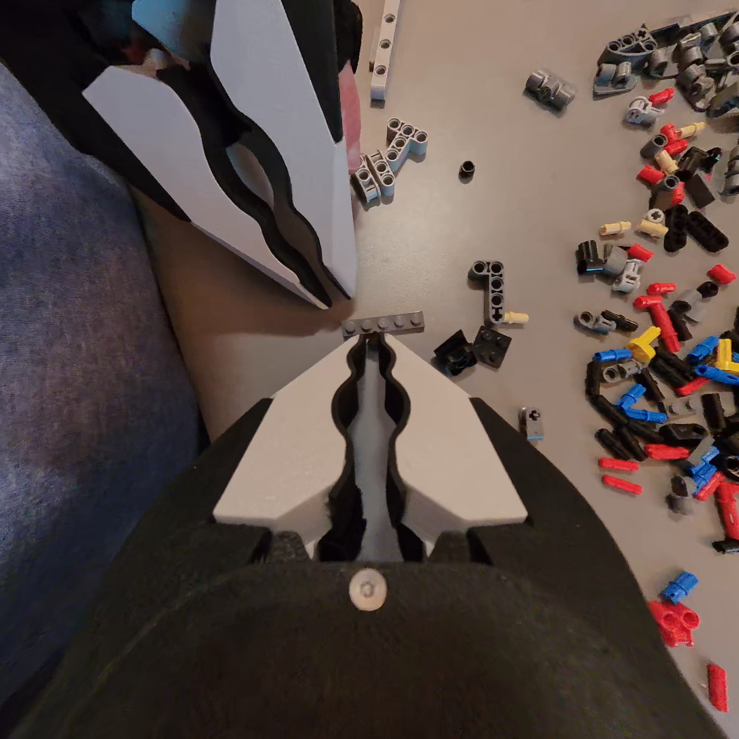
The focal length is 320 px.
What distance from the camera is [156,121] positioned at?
0.323 feet

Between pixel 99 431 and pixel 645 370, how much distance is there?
0.222 meters

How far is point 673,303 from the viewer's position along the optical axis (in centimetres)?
15.3

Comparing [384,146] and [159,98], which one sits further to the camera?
[384,146]

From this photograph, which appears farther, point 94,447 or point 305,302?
point 305,302

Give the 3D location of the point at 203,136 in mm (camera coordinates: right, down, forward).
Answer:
(-53, -74, 102)

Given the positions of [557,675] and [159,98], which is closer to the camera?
[557,675]

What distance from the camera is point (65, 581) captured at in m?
0.101

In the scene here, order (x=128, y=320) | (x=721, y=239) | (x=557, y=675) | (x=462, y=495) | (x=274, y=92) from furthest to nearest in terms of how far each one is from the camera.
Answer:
(x=721, y=239), (x=128, y=320), (x=274, y=92), (x=462, y=495), (x=557, y=675)

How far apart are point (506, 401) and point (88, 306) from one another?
0.582ft

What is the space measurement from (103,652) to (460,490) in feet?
0.208

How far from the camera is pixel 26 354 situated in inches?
3.99

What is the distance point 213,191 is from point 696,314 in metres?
0.217

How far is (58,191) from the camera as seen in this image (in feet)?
0.399

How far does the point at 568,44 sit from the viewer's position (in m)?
0.175

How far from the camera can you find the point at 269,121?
0.325ft

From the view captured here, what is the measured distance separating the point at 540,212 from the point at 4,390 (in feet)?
0.734

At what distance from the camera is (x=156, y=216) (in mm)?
172

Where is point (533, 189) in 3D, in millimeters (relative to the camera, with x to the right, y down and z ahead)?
(85, -94, 166)

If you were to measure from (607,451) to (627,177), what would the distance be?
5.51 inches

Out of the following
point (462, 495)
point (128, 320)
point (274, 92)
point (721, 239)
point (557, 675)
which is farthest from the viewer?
point (721, 239)

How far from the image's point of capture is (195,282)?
0.546 feet

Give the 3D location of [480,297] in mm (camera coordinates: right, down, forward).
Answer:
(56, -36, 160)
